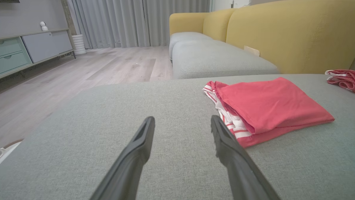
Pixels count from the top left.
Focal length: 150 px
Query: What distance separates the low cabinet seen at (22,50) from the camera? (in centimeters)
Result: approximately 165.5 cm
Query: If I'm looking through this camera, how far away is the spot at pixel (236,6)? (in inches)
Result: approximately 81.3 in
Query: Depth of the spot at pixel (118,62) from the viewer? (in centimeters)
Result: approximately 234.4 cm
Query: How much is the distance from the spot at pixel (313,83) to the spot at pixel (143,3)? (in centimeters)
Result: approximately 381.2 cm
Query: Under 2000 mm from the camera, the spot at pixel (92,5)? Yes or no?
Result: no
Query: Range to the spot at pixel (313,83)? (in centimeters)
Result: approximately 44.7 cm
